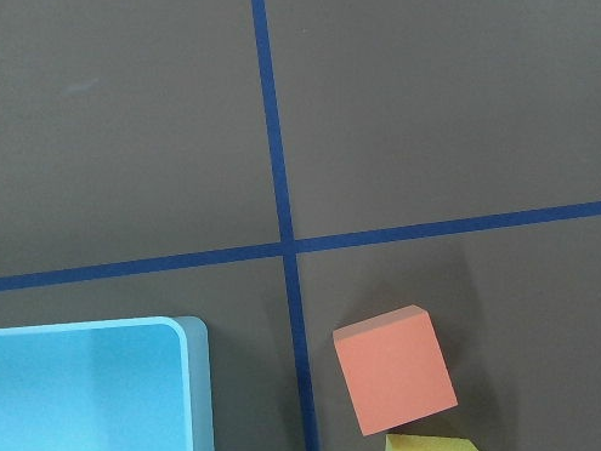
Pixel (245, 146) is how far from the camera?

447 millimetres or so.

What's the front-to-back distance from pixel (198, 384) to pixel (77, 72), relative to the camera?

Pixel (77, 72) sits 85 millimetres further back.

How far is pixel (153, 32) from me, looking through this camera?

About 461 millimetres from the camera.

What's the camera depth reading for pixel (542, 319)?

Maybe 412 millimetres.

